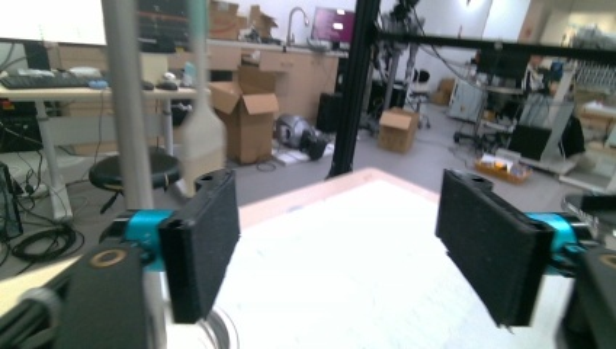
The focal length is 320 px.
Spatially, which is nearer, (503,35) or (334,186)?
(334,186)

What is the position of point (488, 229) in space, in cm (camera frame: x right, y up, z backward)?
(4.5, -1.3, -7.7)

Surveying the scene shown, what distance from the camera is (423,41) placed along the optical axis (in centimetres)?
120.6

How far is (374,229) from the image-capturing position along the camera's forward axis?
0.551 metres

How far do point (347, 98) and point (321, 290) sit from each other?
120.1 cm

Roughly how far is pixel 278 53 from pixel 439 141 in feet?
6.826

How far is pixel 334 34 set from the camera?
141.14 inches

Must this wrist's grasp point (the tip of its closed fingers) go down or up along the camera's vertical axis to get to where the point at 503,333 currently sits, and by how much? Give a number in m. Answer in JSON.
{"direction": "down", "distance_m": 0.180}

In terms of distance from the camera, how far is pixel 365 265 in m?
0.457

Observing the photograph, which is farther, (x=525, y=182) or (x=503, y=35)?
(x=503, y=35)

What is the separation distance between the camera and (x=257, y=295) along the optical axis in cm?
38.2

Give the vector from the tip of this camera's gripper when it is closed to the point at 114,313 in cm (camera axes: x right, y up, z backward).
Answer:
(-4.0, -1.4, 6.5)

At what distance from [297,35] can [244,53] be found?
952 mm

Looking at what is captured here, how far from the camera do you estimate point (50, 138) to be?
5.230ft

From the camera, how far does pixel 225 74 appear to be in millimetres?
2701

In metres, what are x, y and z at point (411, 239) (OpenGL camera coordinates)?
(0.176, -0.110, -0.535)

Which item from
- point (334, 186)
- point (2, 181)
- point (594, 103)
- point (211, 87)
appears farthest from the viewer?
point (594, 103)

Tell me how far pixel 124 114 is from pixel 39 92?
4.539 ft

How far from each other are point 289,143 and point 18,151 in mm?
1869

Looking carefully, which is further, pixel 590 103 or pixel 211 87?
pixel 590 103

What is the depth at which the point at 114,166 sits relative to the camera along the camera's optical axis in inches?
44.99

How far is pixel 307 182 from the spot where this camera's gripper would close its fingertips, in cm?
209.9

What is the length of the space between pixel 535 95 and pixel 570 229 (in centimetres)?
387.3

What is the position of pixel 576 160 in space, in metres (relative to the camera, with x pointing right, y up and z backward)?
(2.736, 0.141, -3.193)

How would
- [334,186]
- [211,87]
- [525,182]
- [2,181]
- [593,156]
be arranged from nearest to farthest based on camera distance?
1. [334,186]
2. [2,181]
3. [211,87]
4. [525,182]
5. [593,156]

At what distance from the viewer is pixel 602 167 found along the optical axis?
10.640ft

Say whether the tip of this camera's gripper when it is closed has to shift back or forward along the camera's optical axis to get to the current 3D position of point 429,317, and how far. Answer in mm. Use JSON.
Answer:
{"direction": "forward", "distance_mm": 266}
